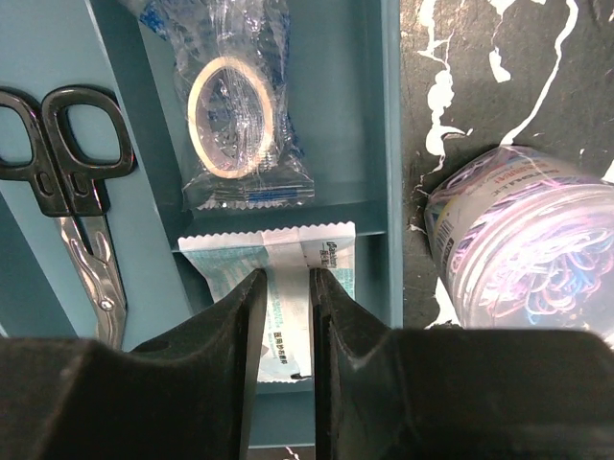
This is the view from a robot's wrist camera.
The jar seen at (523, 240) sits 8.4 cm from the gripper's fingertips.
To be level with the scissors seen at (85, 206), the gripper must still advance 1.9 cm.
In the left-right direction, the scissors seen at (85, 206) is displaced from the claw by 7.7 cm left.
Relative to the jaws, the side-to-side position of the white packet seen at (278, 248) is 0.2 cm left.
